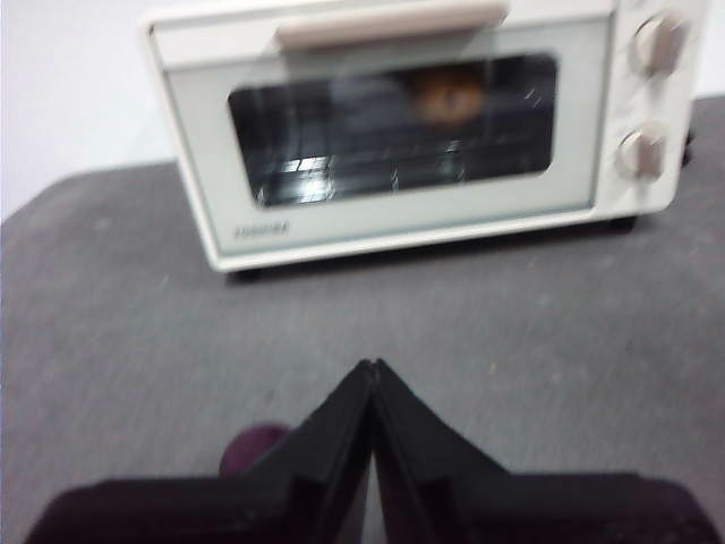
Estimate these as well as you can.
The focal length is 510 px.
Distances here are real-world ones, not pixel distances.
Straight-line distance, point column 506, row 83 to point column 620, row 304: 16.8 cm.
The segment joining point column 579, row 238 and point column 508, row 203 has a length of 8.1 cm.
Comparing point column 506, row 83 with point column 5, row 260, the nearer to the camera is point column 506, row 83.
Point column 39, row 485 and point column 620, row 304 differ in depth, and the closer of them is point column 39, row 485.
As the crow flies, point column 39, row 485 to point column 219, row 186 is 20.8 cm.
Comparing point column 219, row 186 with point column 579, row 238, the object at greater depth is point column 579, row 238.
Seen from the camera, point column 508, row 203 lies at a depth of 39.5 cm.
